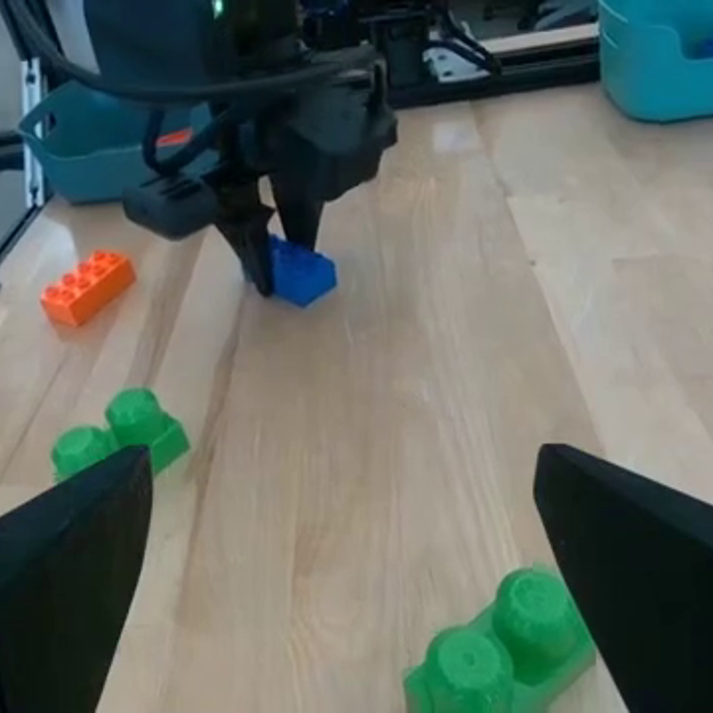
Right or left — which way should the gripper go to back away from the small green block seen at <145, 426>?
=> Right
As pictured, are the gripper fingers to the left or the right of the orange block seen at <78, 296>?
=> Right
To reach the orange block seen at <78, 296>, which vertical direction in the picture must the small green block seen at <145, 426> travel?
=> Up
